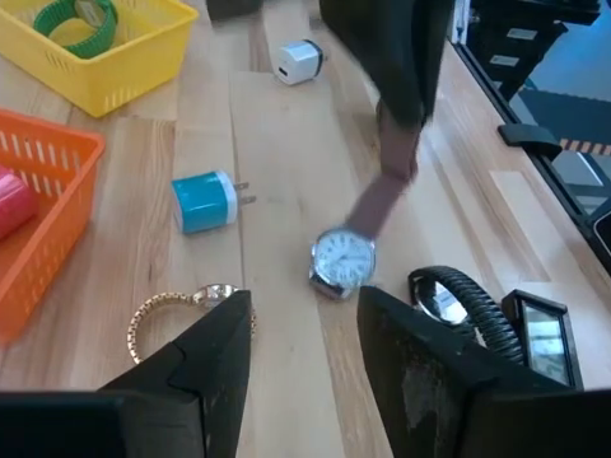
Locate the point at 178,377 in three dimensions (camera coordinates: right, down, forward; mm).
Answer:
(-19, 22, 59)

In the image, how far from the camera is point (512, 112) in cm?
44.3

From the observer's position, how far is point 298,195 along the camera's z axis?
30.0 cm

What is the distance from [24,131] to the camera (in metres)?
0.211

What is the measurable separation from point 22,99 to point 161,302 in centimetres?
20.5

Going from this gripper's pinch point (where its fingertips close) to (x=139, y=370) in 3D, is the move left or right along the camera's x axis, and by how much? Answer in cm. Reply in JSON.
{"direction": "left", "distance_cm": 2.6}

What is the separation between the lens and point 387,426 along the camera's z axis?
8.8 centimetres

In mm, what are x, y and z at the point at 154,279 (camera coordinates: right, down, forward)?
(-87, 29, 232)

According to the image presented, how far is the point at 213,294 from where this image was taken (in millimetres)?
231

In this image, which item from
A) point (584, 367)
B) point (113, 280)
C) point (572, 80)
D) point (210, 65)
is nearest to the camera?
point (113, 280)

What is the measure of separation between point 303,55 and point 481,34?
39.1cm

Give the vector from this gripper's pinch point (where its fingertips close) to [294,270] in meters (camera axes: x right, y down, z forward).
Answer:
(-0.008, 0.006, 0.149)

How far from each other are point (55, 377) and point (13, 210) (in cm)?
9.5

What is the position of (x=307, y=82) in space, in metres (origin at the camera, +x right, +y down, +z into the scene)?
(0.001, -0.140, 0.394)

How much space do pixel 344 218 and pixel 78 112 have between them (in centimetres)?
21.5

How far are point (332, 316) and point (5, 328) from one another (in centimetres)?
16.7

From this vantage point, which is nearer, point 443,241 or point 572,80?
point 443,241

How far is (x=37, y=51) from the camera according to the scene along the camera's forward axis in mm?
276

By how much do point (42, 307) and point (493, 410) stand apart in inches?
8.77

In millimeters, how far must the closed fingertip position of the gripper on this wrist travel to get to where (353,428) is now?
130

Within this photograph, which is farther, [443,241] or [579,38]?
[579,38]

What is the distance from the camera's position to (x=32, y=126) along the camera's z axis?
0.209 metres

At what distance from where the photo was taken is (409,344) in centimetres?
7.7

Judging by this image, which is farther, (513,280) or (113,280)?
(513,280)

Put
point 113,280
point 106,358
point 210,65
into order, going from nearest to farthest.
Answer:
1. point 106,358
2. point 113,280
3. point 210,65

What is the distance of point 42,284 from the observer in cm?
19.6

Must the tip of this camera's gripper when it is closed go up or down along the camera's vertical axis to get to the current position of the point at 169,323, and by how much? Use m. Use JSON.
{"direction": "down", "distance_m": 0.031}
